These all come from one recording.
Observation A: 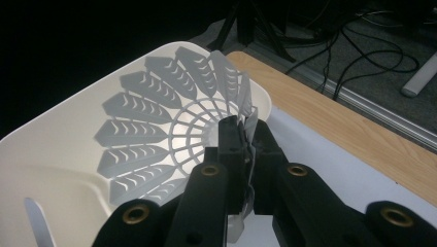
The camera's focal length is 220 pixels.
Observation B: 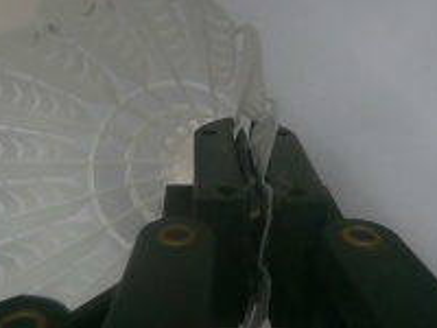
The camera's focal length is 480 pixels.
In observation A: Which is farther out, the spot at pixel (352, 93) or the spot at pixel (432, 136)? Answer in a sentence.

That would be the spot at pixel (352, 93).

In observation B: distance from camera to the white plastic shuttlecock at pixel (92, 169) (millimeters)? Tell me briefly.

151 mm from the camera.

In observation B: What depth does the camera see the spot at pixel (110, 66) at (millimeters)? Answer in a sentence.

I'd say 155 mm.

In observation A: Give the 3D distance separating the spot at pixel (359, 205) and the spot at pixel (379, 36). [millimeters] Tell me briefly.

Around 1567 mm.

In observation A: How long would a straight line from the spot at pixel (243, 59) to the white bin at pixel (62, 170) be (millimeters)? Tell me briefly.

Approximately 409 mm.

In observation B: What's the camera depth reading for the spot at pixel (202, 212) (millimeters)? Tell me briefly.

Maybe 81 mm.

